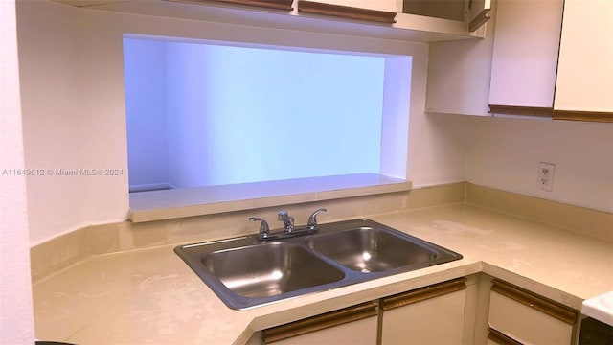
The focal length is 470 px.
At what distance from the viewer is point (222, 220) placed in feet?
5.53

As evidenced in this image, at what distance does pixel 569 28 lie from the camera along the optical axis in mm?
1487

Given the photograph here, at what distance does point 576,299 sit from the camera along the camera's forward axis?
1276 mm

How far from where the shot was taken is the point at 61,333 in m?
1.04

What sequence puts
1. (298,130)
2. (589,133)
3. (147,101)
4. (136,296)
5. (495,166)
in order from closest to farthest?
1. (136,296)
2. (589,133)
3. (495,166)
4. (298,130)
5. (147,101)

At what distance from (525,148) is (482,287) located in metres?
0.76

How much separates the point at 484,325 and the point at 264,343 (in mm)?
818

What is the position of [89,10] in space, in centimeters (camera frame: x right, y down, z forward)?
(-64, -48, 139)

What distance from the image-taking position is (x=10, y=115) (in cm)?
42

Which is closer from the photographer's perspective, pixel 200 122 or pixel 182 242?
pixel 182 242

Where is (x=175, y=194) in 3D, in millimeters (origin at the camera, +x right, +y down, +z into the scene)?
(-487, 80, 1760)

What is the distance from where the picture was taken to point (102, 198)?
4.91ft

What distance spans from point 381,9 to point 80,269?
122 cm

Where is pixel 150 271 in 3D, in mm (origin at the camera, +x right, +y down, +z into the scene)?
(-456, 290, 1385)

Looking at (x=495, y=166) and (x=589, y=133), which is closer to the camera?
(x=589, y=133)

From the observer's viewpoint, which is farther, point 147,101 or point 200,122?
point 147,101

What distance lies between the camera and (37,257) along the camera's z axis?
1.30 m

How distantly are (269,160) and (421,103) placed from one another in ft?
5.24

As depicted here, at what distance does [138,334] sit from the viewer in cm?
104

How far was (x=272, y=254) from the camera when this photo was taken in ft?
5.46

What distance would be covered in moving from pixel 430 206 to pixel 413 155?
27 centimetres

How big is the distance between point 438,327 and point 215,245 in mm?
784

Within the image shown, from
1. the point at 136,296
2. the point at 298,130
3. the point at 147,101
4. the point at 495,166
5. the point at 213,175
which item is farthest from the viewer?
the point at 147,101
